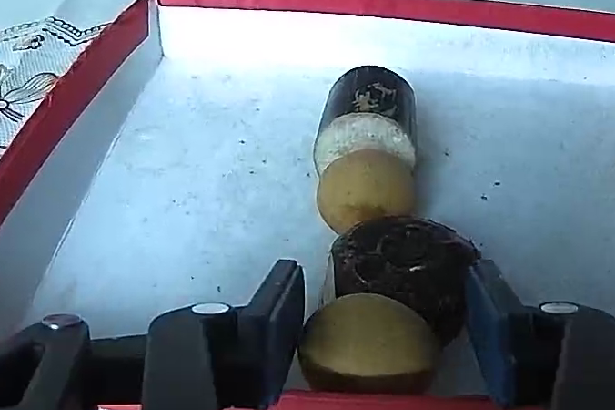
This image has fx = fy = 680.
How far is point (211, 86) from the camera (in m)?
0.287
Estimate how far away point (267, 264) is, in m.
0.205
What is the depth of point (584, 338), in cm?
9.1
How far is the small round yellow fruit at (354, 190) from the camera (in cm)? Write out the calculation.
Real size ≈ 3.1 cm
Endpoints: (317, 201), (412, 174)
Size in the image = √((412 - 317)² + (201 - 174)²) = 99 px
Depth = focal length × real size / size in the image = 680 × 3.1 / 99 = 21.3 cm
